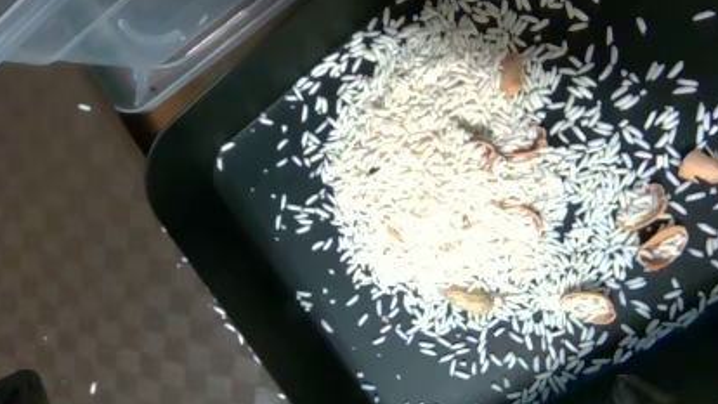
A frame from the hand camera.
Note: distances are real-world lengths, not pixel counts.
How far does point (202, 80) sit from point (358, 129)?
=> I get 2.9 inches.
How far off is point (639, 42) from whoever took this picture?
=> Depth: 8.2 inches.
What is the distance between the camera and point (231, 40)?
=> Its depth is about 9.4 inches.
Work out how far point (470, 16) is from the camera's viewpoint.
=> Roughly 8.6 inches from the viewpoint.
Need depth of point (462, 278) from the camera.
=> It's 9.1 inches away.
